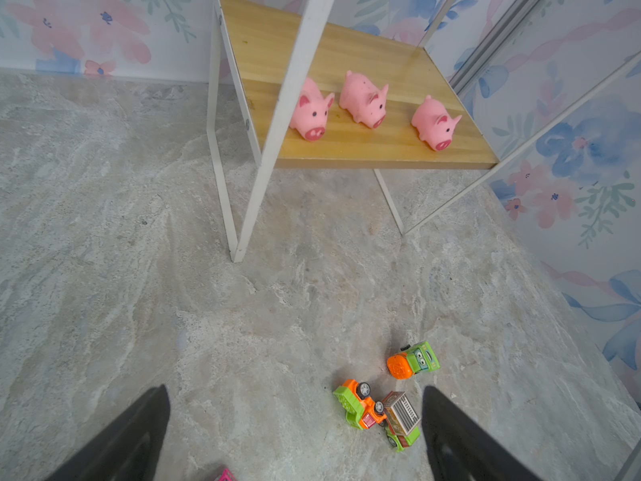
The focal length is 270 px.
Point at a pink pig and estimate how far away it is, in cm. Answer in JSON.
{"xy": [431, 119], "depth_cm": 26.0}
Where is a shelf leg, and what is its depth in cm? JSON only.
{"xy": [308, 44], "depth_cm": 12.9}
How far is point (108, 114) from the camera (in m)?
0.356
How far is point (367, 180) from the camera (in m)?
0.473
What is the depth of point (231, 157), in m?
0.393
